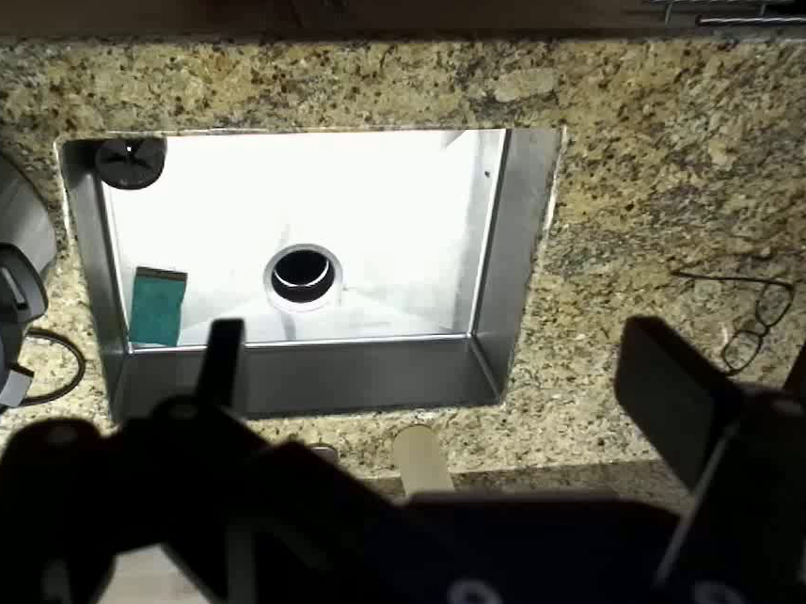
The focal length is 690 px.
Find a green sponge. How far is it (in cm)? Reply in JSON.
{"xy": [159, 307], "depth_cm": 91.9}
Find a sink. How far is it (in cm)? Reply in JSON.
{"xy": [380, 374], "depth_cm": 97.9}
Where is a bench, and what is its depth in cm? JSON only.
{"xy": [689, 173], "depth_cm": 75.5}
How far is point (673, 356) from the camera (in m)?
0.136
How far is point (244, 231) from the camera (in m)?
0.905
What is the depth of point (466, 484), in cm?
96.4
